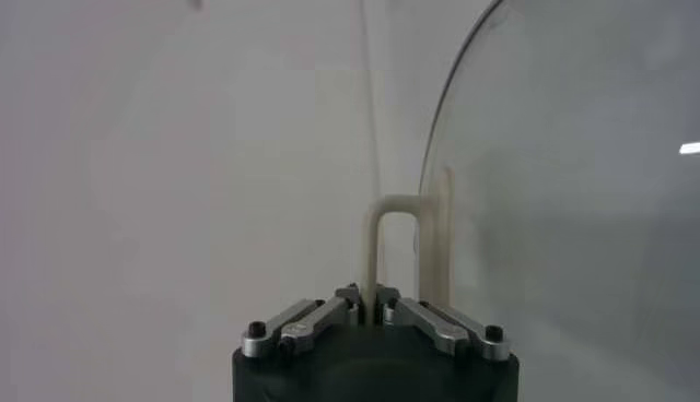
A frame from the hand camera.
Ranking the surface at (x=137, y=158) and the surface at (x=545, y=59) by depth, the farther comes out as the surface at (x=137, y=158).
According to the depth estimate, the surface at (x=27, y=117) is 0.524 m from the camera.
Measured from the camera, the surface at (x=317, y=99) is 0.550 m away.
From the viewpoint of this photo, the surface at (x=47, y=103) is 0.526 m away.
